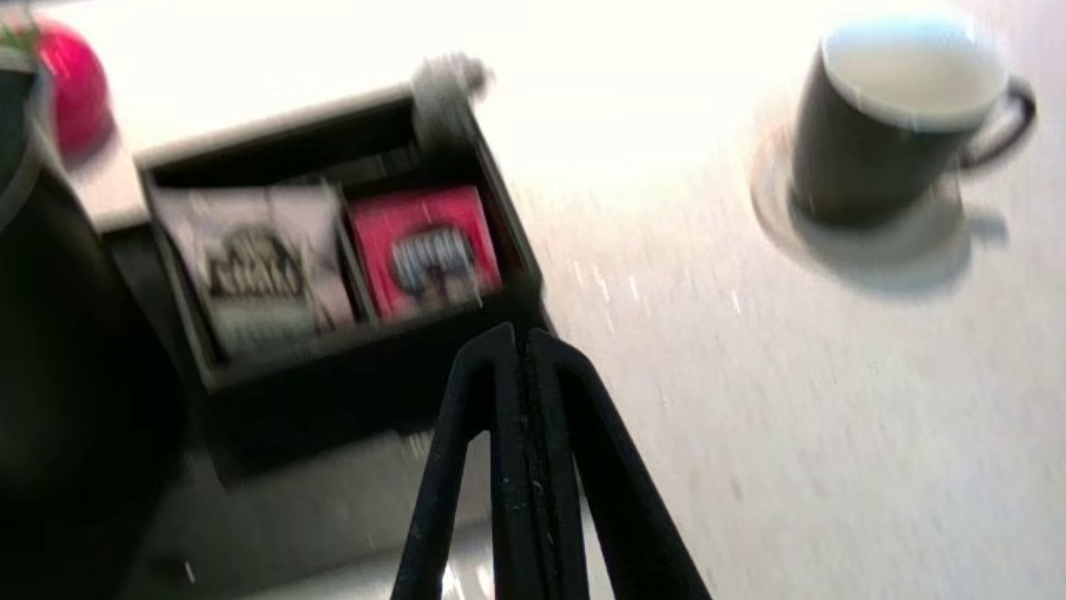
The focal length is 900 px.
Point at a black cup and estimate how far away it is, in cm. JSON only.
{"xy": [906, 86], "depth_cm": 45.3}
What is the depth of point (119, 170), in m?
0.554
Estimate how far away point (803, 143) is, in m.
0.490
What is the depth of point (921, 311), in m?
0.484
